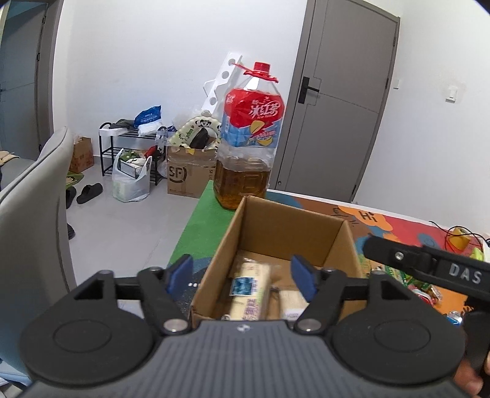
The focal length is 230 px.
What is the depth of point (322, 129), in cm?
180.7
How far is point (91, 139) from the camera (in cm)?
195.7
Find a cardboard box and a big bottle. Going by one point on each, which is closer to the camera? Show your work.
Cardboard box: at (191, 169), depth ≈ 170.7 cm
Big bottle: at (254, 105), depth ≈ 37.3 cm
Depths: 37.3 < 170.7
Answer: big bottle
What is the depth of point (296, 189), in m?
2.11
